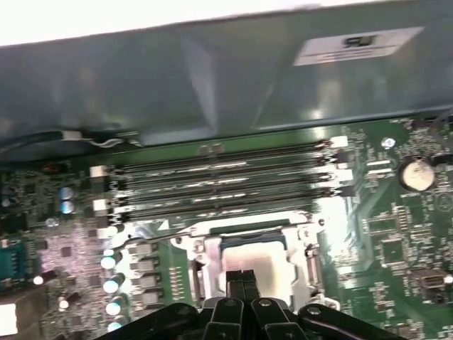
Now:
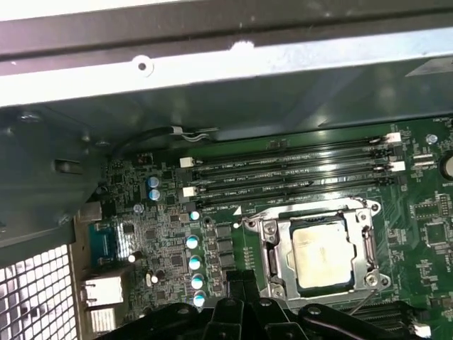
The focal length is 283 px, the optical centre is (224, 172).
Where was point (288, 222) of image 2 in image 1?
[219, 239]
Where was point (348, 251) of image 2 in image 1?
[287, 272]
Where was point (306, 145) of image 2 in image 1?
[243, 150]
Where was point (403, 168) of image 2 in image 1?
[353, 176]
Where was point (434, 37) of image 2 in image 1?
out of view
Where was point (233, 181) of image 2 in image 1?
[158, 191]
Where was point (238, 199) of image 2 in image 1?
[164, 212]
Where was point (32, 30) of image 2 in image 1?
out of view
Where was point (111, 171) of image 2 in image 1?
[23, 181]
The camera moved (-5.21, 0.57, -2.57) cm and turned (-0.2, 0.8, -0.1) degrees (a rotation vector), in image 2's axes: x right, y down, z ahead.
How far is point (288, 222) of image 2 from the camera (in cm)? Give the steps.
Match in image 1: (219, 239)
Lens distortion: small
Without the rotation = (219, 239) rotated by (0.2, -0.8, 0.1) degrees = (215, 238)
Disparity in x = 215 - 288 = -73 px
Pixels from centre = 215 - 224 = -9 px
Depth = (focal length * move right - pixels from centre * move ahead) / disparity = (283 * (-5.21) - (-9) * (-2.57)) / (-73) = (-1474.43 - 23.13) / (-73) = -1497.56 / (-73) = 20.5 cm
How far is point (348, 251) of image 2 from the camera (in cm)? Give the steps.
Match in image 1: (287, 272)
Lens distortion: small
Without the rotation = (287, 272) rotated by (0.2, -0.8, 0.1) degrees = (283, 271)
Disparity in x = 283 - 348 = -65 px
Pixels from centre = 283 - 224 = 59 px
Depth = (focal length * move right - pixels from centre * move ahead) / disparity = (283 * (-5.21) - 59 * (-2.57)) / (-65) = (-1474.43 - (-151.63)) / (-65) = -1322.8 / (-65) = 20.4 cm
